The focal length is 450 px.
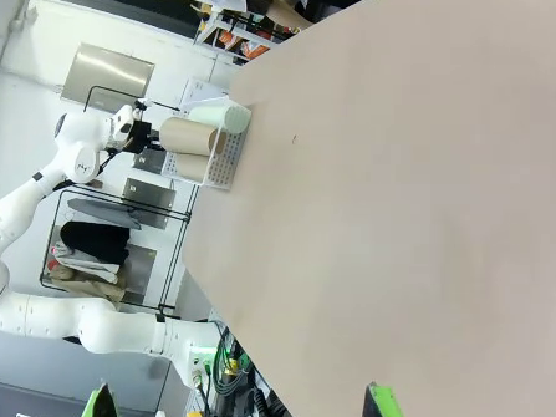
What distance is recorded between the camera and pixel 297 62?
0.846 metres

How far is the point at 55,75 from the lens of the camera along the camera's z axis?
384.7 cm

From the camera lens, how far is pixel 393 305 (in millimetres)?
427

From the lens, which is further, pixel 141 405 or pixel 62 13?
pixel 141 405

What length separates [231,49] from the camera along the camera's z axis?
3554 mm

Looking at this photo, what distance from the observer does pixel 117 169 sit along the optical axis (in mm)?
4189

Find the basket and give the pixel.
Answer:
[228, 143]

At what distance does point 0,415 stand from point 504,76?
215.64 inches

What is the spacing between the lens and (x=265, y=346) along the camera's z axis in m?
0.646

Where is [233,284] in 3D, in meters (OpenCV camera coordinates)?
(-0.083, 0.142, 0.837)

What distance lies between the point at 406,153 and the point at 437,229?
107mm

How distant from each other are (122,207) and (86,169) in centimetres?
335.2

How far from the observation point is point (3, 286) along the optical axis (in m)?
0.974

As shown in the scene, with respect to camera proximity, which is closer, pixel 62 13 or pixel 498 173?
pixel 498 173

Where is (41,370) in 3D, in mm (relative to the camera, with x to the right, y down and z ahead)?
(-2405, 1619, 3963)

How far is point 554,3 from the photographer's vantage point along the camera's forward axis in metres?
0.320

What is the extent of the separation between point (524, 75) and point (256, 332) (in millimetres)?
528
